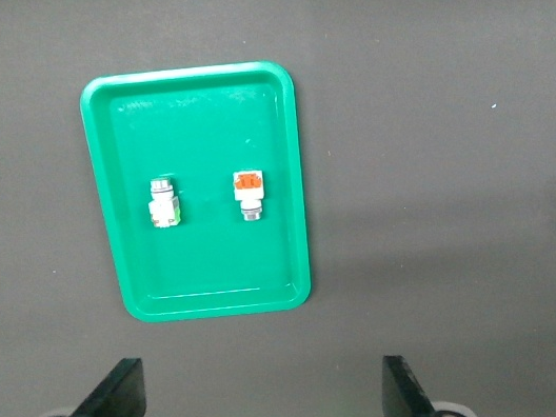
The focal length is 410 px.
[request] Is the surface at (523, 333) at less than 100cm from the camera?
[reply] yes
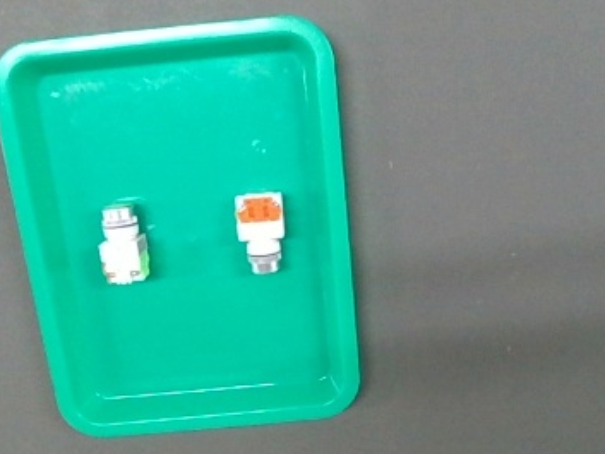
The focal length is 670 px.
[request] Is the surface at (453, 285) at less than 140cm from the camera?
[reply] yes
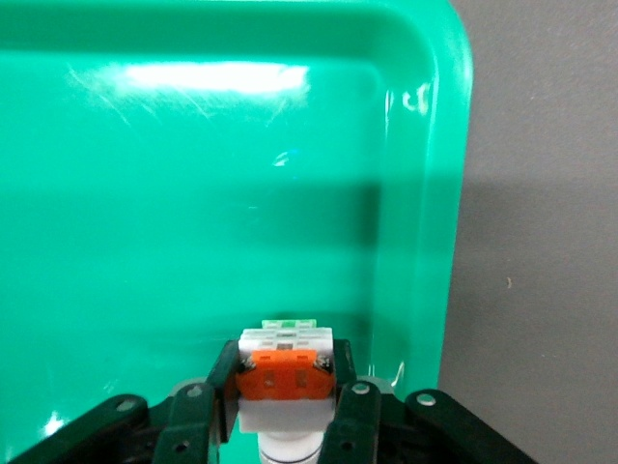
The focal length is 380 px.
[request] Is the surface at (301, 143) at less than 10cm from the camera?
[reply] no
